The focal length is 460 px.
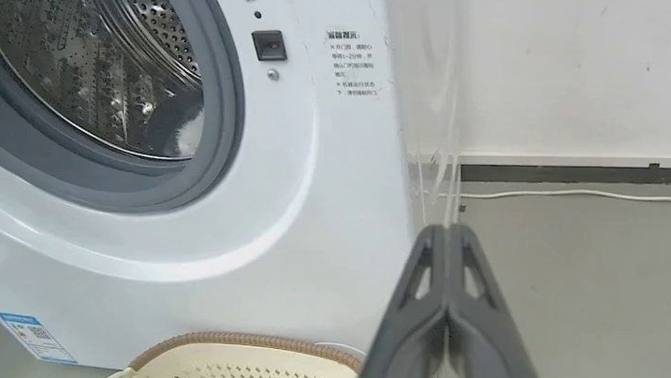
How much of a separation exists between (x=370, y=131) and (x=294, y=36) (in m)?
0.086

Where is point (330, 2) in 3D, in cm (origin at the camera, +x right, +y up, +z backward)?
(-0.2, 12.2, -31.0)

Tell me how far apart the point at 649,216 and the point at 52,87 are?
0.948 m

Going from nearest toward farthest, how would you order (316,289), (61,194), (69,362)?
1. (316,289)
2. (61,194)
3. (69,362)

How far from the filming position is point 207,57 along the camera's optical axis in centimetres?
38.1

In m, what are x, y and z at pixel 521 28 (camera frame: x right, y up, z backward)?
(0.320, 0.283, -0.761)

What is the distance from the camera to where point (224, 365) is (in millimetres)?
586

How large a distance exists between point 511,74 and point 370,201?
55.5 cm

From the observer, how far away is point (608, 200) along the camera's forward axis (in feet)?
2.723

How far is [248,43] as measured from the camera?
369 mm

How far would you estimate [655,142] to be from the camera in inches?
30.99

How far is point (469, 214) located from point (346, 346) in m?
0.458

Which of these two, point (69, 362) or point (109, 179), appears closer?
point (109, 179)

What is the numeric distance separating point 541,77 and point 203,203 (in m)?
0.629

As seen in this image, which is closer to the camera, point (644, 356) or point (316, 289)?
point (316, 289)

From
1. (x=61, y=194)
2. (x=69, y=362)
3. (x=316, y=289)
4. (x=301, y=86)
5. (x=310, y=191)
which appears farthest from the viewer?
(x=69, y=362)

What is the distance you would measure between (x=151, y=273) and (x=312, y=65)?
339mm

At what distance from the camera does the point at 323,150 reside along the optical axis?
0.379 m

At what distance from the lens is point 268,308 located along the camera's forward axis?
524 millimetres

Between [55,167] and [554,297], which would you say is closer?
[55,167]

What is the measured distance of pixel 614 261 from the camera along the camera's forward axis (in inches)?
27.97

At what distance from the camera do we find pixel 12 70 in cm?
57.9

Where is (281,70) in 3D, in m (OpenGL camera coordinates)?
(-0.040, 0.091, -0.372)
